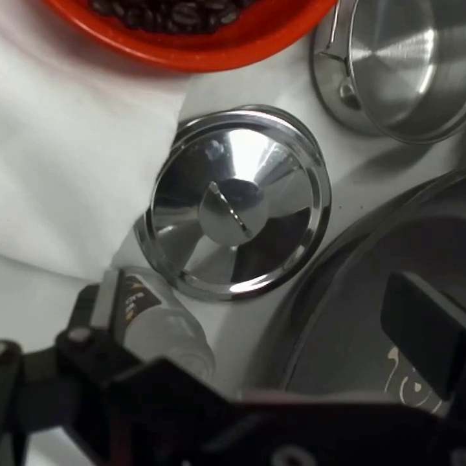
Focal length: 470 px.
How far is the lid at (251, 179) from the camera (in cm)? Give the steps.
Real size ~ 11.2 cm
Endpoints: (197, 299), (283, 110)
Size in pixels = sqrt((283 - 197)**2 + (299 - 110)**2) = 208 px
Distance = focal length * real size / size in pixels = 470 * 11.2 / 208 = 25.3 cm
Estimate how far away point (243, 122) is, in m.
0.23
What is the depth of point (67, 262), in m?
0.20
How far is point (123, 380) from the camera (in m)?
0.09
